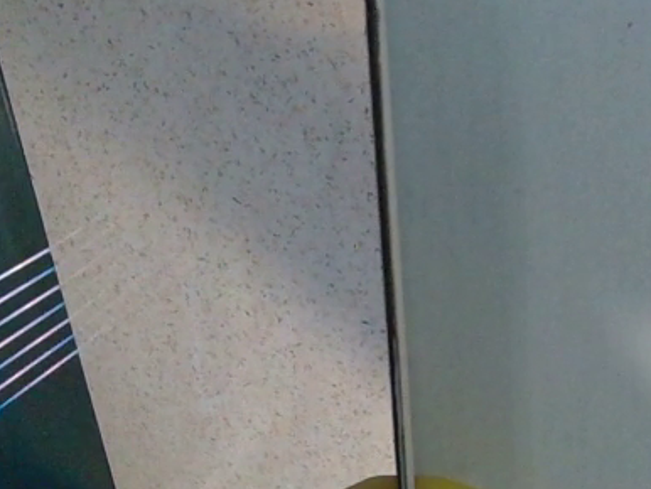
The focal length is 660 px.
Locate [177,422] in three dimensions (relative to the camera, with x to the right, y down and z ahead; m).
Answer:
(-0.124, 0.151, 0.572)

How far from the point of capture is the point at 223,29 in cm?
33.8

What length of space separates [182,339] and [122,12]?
0.23 m

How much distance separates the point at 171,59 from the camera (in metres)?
0.37

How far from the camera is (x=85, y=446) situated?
0.65 meters

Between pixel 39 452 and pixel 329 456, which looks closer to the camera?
pixel 329 456

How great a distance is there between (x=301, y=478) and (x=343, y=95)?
326 mm

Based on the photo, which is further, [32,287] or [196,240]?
[32,287]

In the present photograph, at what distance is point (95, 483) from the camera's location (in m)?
0.69

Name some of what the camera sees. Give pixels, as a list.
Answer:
- upright panel (621, 196)

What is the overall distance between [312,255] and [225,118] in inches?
3.52

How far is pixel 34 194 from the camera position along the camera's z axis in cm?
50.0

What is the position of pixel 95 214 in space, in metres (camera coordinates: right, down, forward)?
(-0.156, -0.020, 0.475)

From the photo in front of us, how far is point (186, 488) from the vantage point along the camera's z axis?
2.074ft

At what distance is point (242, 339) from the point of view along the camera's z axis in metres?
0.46

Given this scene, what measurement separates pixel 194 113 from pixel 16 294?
23.9 cm

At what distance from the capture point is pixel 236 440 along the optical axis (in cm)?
53.9

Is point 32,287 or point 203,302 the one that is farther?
point 32,287
